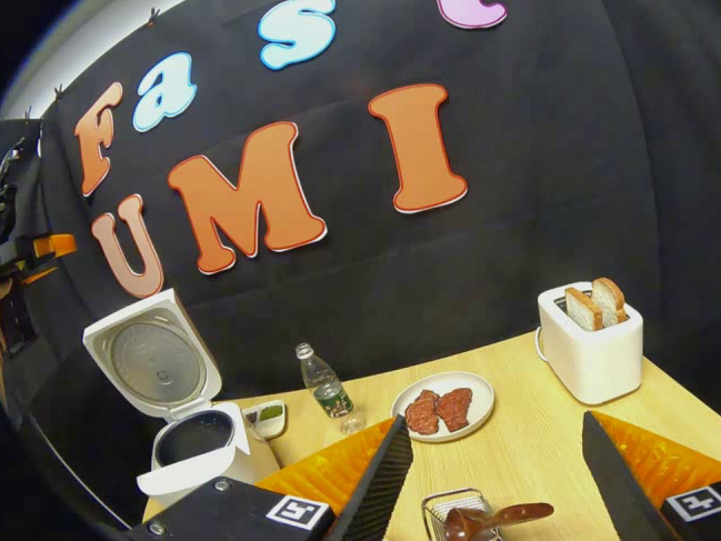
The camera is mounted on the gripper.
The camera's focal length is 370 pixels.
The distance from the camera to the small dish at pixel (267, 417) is eighty centimetres.
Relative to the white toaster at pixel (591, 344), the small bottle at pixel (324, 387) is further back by twenty-one centimetres.
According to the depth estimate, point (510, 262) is seventy-seven centimetres from the camera.
